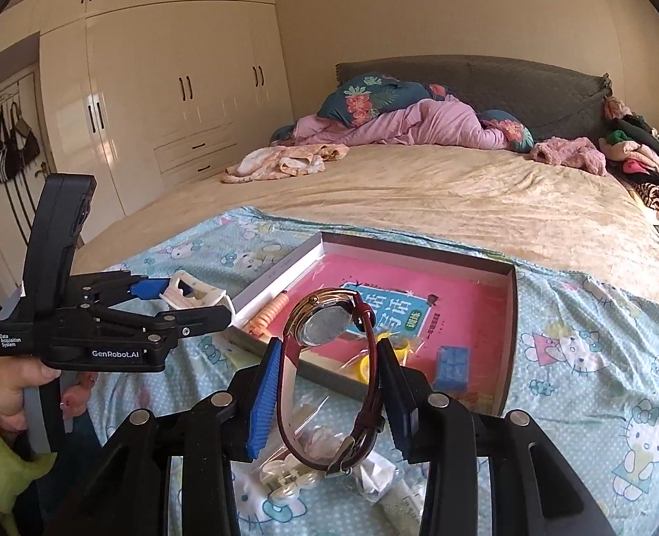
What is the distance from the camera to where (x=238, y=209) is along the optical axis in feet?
2.186

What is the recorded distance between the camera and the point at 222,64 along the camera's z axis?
189.5 centimetres

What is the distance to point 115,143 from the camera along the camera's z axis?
1458 millimetres

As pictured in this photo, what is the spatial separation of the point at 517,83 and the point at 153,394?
2.192 m

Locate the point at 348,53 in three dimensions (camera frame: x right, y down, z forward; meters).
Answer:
(0.166, -1.930, 1.984)

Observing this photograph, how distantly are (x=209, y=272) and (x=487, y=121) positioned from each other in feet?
4.787

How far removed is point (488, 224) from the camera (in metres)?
0.498

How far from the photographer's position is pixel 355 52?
6.379ft

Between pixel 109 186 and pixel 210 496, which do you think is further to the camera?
pixel 109 186

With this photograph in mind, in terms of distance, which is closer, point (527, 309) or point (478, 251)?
point (527, 309)

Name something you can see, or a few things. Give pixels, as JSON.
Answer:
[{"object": "maroon-strapped wristwatch", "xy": [327, 342]}]

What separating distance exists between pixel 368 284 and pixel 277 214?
364 millimetres

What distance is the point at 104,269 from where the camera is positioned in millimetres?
564

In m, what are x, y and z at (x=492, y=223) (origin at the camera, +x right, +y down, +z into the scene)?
(0.327, -0.091, 0.496)

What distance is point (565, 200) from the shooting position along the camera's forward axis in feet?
1.920

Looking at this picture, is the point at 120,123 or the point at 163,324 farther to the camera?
the point at 120,123

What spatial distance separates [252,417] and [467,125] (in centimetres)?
151.3

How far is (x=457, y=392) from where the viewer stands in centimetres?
20.9
